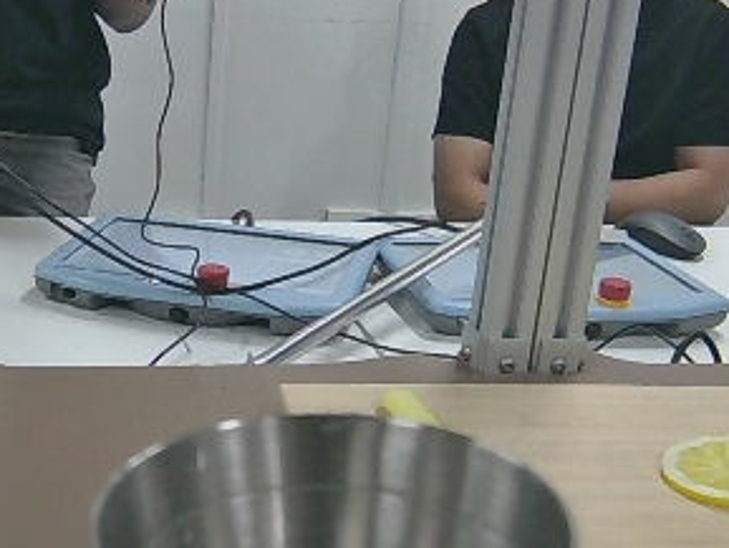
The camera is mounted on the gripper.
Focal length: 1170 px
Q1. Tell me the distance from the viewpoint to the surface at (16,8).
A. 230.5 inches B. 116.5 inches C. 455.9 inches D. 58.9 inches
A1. D

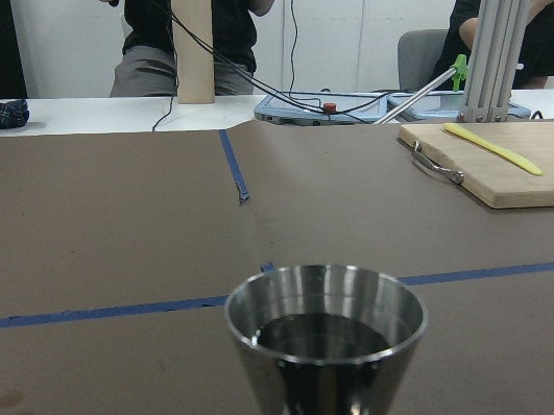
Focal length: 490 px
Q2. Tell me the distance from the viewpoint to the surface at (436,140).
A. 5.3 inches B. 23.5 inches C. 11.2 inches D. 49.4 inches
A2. B

